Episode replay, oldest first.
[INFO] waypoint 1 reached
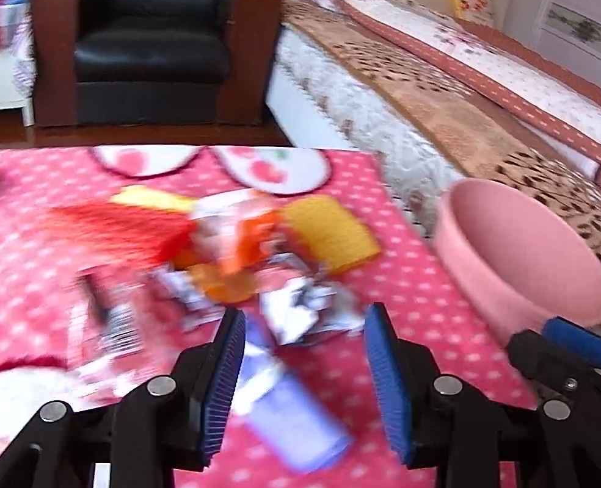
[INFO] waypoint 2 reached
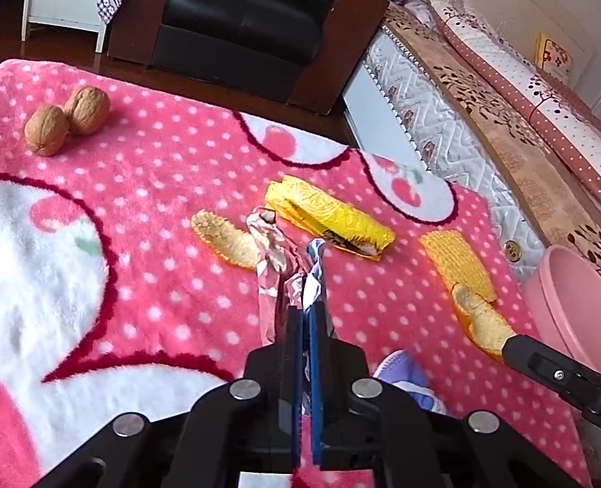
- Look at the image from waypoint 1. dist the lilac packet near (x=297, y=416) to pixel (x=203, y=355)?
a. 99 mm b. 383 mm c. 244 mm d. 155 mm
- a
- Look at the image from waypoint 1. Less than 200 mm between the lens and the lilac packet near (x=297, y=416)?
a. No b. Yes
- b
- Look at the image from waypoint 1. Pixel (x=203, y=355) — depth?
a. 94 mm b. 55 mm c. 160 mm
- a
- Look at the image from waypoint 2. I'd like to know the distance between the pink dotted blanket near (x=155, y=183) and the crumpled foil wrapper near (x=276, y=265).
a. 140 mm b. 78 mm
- a
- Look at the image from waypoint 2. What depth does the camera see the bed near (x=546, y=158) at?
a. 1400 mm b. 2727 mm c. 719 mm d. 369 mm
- c
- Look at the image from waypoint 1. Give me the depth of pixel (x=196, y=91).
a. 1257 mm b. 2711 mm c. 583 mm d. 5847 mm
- a
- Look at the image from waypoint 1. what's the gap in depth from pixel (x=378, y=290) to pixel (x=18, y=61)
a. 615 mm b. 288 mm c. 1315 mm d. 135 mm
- a
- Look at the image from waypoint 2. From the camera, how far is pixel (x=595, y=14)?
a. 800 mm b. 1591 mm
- b
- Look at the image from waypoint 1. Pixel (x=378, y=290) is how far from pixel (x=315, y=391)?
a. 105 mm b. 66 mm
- a
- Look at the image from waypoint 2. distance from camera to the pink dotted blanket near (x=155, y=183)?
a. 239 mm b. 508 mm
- a
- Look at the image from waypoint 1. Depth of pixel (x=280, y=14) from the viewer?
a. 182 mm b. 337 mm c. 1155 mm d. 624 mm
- c
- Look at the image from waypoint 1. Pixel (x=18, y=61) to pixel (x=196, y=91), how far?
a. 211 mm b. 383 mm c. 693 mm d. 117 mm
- c
